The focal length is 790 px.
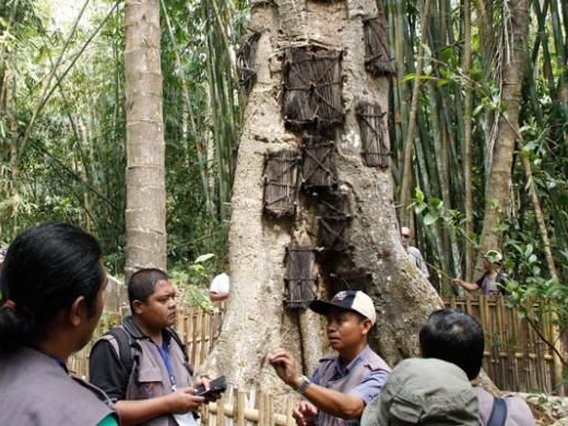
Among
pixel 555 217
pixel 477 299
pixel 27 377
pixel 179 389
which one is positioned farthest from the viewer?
pixel 477 299

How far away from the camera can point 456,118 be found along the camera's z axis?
735 cm

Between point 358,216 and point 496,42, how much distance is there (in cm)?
256

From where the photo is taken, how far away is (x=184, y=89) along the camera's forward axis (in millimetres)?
10471

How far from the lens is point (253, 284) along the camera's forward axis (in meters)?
4.70

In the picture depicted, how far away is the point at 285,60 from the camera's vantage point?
4.98 metres

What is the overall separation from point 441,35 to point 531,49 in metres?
1.55

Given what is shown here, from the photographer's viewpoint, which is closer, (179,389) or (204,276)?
(179,389)

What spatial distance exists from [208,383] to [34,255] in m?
1.22

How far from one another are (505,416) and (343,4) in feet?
12.2

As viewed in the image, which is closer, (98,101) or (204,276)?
(204,276)

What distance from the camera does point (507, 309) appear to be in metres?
5.69

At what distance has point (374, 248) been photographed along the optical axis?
4779mm

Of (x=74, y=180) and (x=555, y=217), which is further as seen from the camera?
(x=74, y=180)

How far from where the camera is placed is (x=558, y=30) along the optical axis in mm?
6297

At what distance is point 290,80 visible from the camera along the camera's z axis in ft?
16.2

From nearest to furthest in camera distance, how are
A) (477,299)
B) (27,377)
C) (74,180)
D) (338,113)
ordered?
(27,377) → (338,113) → (477,299) → (74,180)

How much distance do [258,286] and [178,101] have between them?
27.1 feet

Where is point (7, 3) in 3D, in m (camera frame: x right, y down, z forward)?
(-3.78, -2.86, 10.68)

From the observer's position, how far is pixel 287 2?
5039mm

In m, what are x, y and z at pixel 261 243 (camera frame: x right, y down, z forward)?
(-0.14, 0.18, 4.78)

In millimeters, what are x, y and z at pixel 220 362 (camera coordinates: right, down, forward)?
(-367, 855, 4542)

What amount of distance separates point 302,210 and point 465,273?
2.50 m
